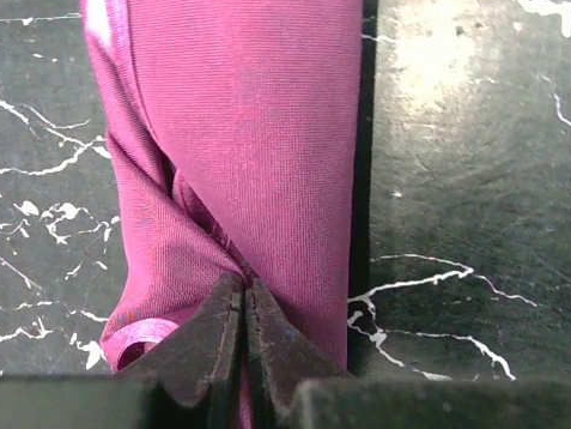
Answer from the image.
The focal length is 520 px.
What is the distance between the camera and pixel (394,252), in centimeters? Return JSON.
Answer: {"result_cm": 14.1}
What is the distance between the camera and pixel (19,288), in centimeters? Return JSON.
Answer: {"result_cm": 20.8}
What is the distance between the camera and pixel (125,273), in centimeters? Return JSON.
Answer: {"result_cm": 18.2}
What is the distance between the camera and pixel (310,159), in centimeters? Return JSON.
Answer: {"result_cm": 12.8}
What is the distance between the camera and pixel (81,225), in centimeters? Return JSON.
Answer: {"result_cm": 18.6}
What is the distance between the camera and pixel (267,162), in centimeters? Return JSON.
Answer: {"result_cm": 12.9}
